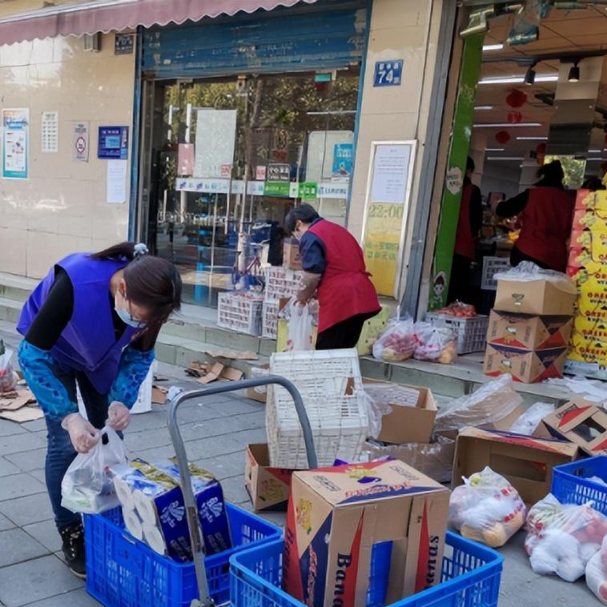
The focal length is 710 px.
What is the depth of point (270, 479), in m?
3.91
